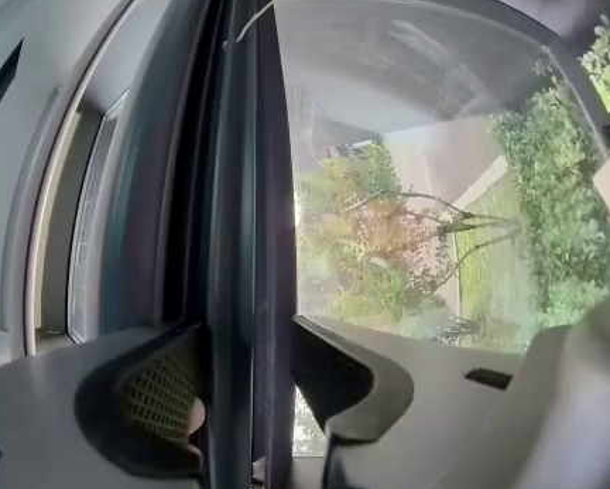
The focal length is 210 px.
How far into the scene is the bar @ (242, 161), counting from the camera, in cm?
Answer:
about 10.1 cm
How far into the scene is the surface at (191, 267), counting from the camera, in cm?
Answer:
about 9.5 cm
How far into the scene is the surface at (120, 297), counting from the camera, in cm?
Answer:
about 7.2 cm
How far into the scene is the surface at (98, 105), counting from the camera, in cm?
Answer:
about 40.1 cm
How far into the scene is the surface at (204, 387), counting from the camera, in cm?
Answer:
about 9.0 cm
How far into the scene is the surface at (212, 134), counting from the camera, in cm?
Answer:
about 9.8 cm
